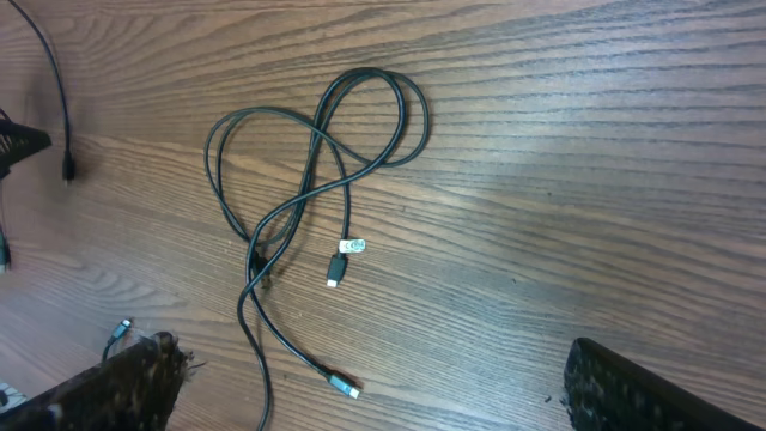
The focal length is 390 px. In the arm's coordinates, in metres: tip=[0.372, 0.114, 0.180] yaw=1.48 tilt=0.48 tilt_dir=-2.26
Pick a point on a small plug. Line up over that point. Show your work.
Small plug: at (336, 269)
Spot straight below the gripper: (490, 224)
Gap right in the image: about -0.119 m
Gap up in the image: about -0.047 m
Image right, in the arm's axes = (cos(yaw), sin(yaw)) = (cos(1.48), sin(1.48)) = (0.091, 0.996)
Image up, in the arm's axes = (-sin(yaw), cos(yaw)) = (-0.996, 0.091)
Move = gap right * image right + gap up * image up = -0.119 * (0.091, 0.996) + (-0.047) * (-0.996, 0.091) = (0.036, -0.123) m
Target = tip + move = (0.372, 0.114) + (0.036, -0.123) = (0.408, -0.009) m
Distance to move = sqrt(0.036^2 + (-0.123)^2) = 0.128 m
Already lined up (within 0.02 m)? 0.128 >= 0.02, so no
